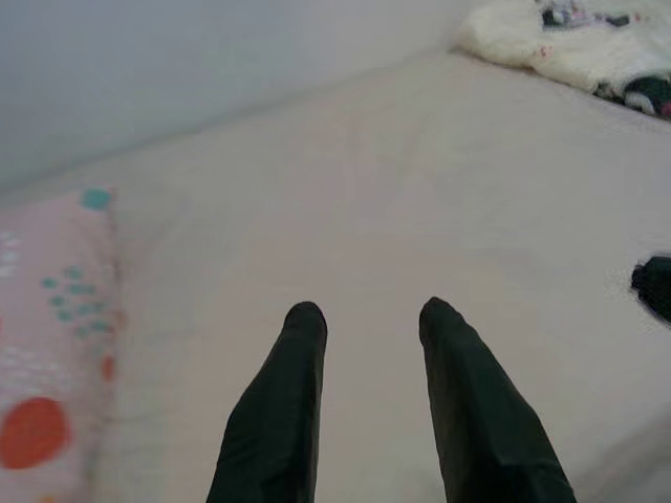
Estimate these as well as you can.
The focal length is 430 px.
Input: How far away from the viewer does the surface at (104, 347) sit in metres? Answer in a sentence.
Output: The depth is 0.436 metres.
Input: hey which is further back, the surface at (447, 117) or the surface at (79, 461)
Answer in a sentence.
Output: The more distant is the surface at (447, 117).
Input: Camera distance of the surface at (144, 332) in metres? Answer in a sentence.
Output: The camera is 0.506 metres from the surface at (144, 332).
